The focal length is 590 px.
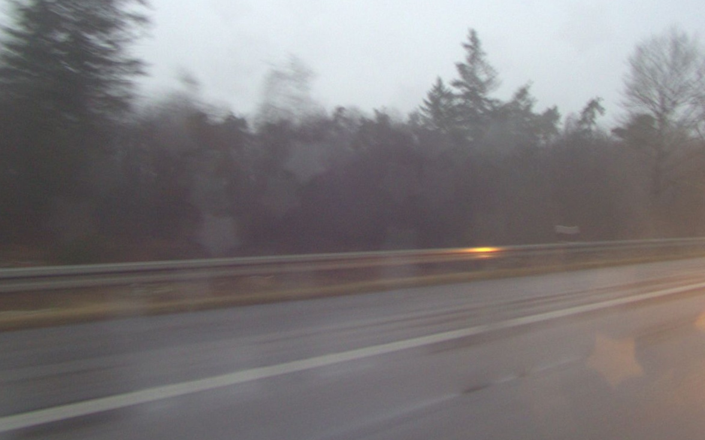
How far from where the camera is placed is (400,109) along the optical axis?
72469 millimetres

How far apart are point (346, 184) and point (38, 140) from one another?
4252cm

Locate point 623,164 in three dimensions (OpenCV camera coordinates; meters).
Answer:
(23.11, -4.55, 52.05)

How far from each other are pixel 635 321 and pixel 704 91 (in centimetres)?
4787

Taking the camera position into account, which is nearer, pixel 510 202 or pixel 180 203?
pixel 510 202

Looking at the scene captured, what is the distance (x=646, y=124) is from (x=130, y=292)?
47757mm

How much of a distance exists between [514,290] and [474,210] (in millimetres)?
21376

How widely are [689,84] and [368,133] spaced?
28.3m

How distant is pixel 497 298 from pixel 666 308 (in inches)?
107

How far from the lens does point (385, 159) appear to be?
30.9 meters

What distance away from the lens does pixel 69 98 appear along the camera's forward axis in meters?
47.9

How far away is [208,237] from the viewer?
27400mm

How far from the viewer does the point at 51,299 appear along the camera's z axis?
18.4 m

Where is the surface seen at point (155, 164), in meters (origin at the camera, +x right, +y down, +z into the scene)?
(-15.18, -4.06, 45.01)

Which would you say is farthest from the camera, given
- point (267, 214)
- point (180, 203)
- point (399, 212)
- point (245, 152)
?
point (245, 152)

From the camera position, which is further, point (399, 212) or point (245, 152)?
point (245, 152)

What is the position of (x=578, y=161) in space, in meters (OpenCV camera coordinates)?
(24.24, -6.03, 65.32)

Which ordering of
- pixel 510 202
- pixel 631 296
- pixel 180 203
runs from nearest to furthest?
pixel 631 296 < pixel 510 202 < pixel 180 203

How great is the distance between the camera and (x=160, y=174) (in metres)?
41.7

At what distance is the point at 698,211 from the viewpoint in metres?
52.4

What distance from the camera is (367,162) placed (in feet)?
99.5

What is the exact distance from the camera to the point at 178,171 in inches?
1819

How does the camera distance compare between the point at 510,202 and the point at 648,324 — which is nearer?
the point at 648,324
